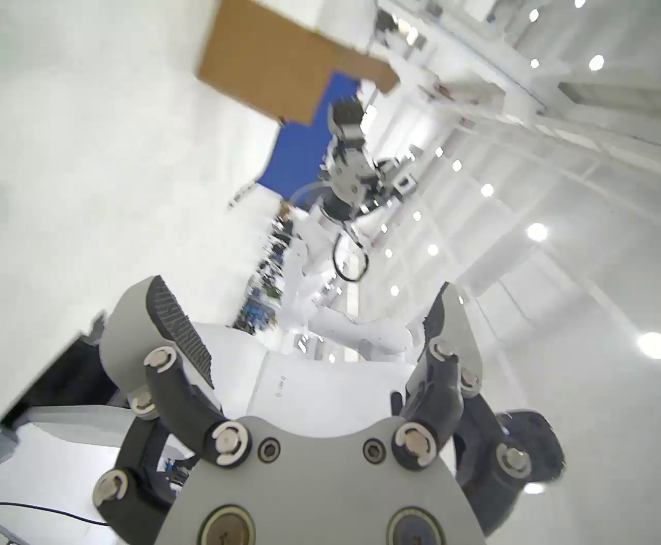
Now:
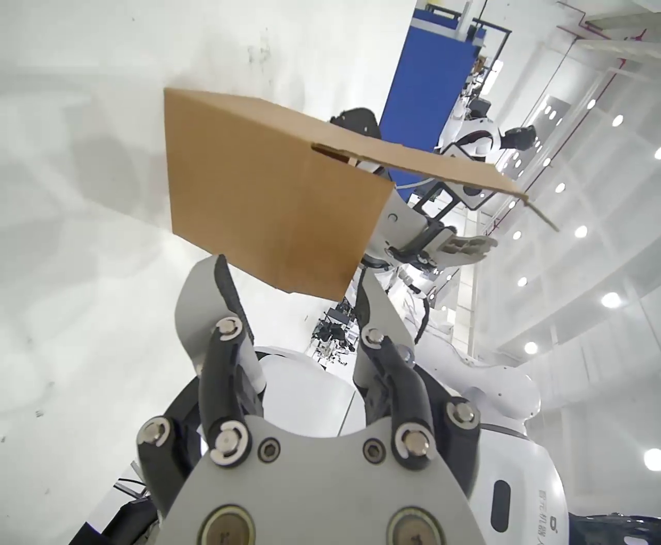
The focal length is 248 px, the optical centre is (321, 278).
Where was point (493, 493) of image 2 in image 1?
[389, 403]
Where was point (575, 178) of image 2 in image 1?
[427, 209]
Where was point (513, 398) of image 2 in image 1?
[393, 342]
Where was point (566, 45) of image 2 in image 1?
[423, 102]
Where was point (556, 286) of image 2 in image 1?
[419, 292]
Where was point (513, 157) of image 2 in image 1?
hidden
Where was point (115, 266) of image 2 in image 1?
[86, 98]
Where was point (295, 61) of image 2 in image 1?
hidden
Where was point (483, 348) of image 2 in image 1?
hidden
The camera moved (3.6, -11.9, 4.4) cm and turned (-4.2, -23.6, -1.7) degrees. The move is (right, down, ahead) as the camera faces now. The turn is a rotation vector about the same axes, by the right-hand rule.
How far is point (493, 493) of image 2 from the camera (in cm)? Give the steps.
Same point in image 1: (389, 403)
Lens distortion: too large to triangulate
Depth: about 35.0 cm
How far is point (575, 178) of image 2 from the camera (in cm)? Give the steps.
Same point in image 1: (427, 209)
Lens distortion: too large to triangulate
Depth: about 511.5 cm
